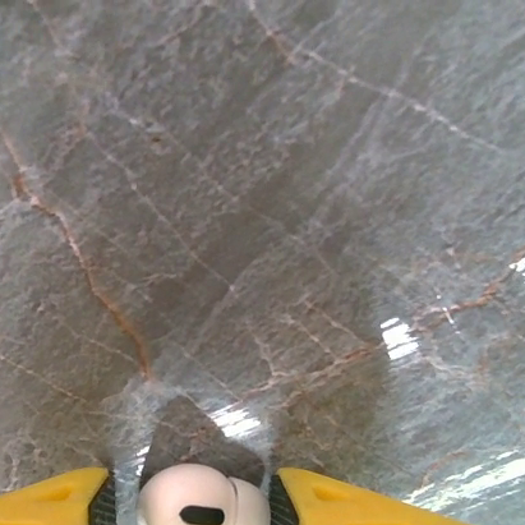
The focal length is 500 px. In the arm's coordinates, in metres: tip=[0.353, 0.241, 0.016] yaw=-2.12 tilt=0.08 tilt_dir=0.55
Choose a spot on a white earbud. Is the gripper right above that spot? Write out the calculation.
White earbud: at (193, 514)
Going straight down, the gripper lands at: (193, 490)
Error right in the picture ≈ 0.000 m
Error up in the picture ≈ 0.005 m, after correcting for the viewing angle (in raw pixels, the point is below the landing spot)
Picture right, in the arm's axes = (cos(yaw), sin(yaw)) = (cos(-2.12), sin(-2.12)) = (-0.522, -0.853)
Picture up, in the arm's axes = (-sin(yaw), cos(yaw)) = (0.853, -0.522)
Move = error right · picture right + error up · picture up = 0.000 · (-0.522, -0.853) + 0.005 · (0.853, -0.522) = (0.004, -0.003) m
Target = tip + move = (0.353, 0.241) + (0.004, -0.003) = (0.357, 0.238) m
Length of the move = √(0.004² + (-0.003)²) = 0.005 m
Lined up (within 0.02 m)? 0.005 < 0.02, so yes
